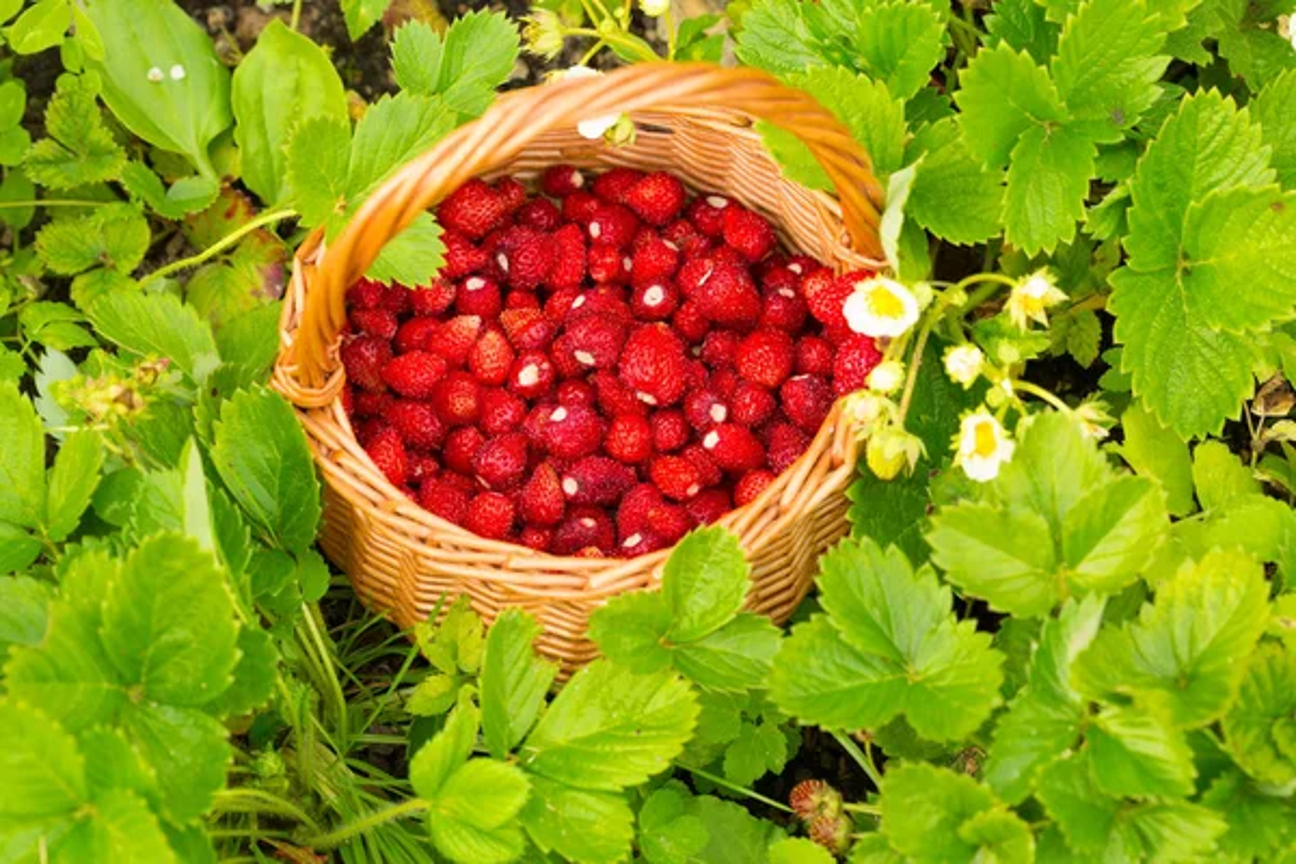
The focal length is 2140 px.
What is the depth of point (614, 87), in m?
0.473
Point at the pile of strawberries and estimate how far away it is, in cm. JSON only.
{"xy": [597, 361], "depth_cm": 55.7}
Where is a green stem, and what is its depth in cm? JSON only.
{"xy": [223, 243], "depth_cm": 57.8}
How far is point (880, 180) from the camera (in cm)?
52.4
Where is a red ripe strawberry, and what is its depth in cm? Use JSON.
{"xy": [653, 366], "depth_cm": 54.8}
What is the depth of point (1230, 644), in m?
0.431
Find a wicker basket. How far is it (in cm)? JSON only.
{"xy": [525, 145], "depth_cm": 54.2}
